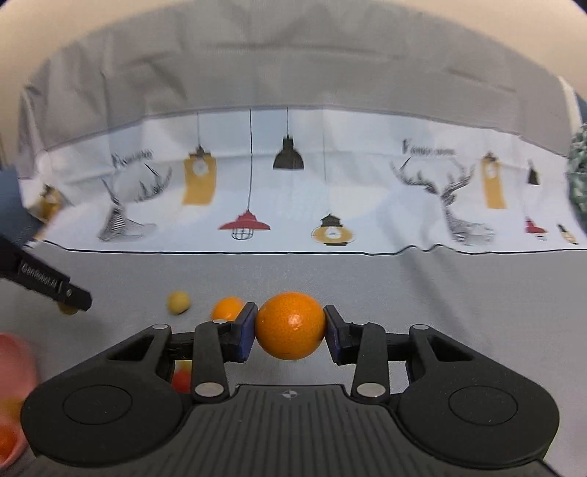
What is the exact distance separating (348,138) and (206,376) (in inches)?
20.03

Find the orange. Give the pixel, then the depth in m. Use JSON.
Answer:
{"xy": [291, 325], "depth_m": 0.117}

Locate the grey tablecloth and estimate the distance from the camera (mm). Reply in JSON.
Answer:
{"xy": [459, 290], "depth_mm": 302}

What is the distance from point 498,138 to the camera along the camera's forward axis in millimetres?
472

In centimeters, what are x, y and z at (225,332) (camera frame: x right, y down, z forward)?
(-2.5, 3.3, 9.8)

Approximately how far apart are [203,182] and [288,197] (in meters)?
0.17

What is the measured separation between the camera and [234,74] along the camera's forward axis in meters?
0.43

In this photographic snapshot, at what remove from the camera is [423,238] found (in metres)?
0.39

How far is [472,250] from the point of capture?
38.2cm

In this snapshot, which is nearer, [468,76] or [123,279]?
[123,279]

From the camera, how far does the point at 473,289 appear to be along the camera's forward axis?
305 mm

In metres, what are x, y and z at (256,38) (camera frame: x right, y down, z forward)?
(-0.069, -0.398, 0.415)

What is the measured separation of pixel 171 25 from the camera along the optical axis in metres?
0.38

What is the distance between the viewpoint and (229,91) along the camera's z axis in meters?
0.45

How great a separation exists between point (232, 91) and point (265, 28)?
0.15 metres

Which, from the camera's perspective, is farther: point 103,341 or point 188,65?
point 188,65

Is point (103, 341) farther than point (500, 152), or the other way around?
point (500, 152)

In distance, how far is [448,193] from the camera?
47.1cm

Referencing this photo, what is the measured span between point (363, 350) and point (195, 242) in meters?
0.37
